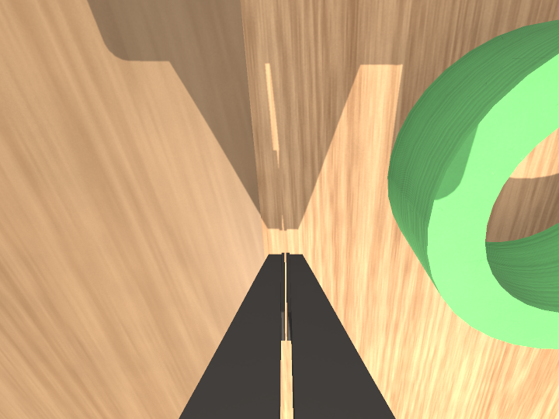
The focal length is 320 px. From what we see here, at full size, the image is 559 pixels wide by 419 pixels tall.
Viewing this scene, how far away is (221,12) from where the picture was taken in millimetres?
119

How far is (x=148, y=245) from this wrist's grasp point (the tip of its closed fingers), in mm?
75

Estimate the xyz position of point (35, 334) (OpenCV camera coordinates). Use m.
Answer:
(-0.152, 0.078, 0.198)

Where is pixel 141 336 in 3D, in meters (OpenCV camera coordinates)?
(-0.084, 0.078, 0.194)

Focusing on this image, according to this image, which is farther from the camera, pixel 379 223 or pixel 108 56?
pixel 379 223

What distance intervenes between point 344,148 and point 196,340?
14.3 centimetres

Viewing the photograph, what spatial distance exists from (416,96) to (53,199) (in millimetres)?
174

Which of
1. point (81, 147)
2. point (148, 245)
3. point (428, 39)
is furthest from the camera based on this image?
point (148, 245)

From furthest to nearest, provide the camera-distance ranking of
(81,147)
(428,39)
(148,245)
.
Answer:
1. (148,245)
2. (81,147)
3. (428,39)

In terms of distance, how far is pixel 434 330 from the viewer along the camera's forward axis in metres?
0.181

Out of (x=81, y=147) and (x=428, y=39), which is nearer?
(x=428, y=39)

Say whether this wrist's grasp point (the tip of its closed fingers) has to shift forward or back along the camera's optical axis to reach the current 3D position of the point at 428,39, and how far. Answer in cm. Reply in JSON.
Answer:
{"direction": "back", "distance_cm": 2.2}

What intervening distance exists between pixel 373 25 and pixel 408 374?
194 millimetres

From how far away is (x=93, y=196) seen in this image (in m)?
0.154

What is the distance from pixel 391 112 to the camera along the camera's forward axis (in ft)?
0.430

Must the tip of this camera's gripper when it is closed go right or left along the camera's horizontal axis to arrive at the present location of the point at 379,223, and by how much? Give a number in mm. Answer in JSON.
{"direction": "right", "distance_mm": 46}

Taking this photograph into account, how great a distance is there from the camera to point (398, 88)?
5.00 inches

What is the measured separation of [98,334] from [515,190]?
0.786 ft

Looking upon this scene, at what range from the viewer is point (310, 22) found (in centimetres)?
11.9

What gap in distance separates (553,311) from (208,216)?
0.143 metres

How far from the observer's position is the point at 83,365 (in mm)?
208

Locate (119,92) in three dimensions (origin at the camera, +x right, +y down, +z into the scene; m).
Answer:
(-0.067, -0.049, 0.133)

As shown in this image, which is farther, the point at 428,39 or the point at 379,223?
the point at 379,223

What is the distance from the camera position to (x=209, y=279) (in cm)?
17.3

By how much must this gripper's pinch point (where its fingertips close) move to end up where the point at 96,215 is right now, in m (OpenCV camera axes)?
(-0.094, -0.022, 0.017)

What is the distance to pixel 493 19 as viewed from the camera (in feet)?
0.379

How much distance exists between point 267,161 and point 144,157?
56 mm
